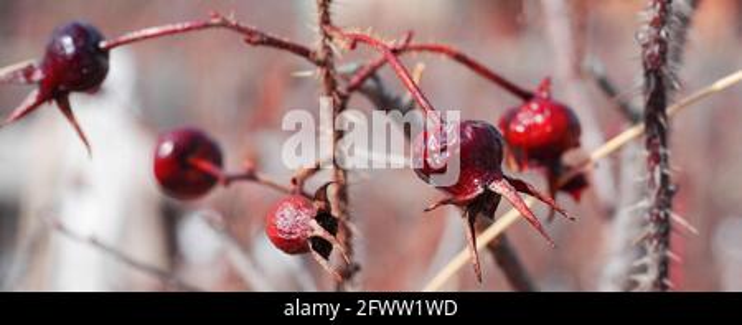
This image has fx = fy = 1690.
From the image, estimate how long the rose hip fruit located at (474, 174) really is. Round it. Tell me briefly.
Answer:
I'd say 1 inch.
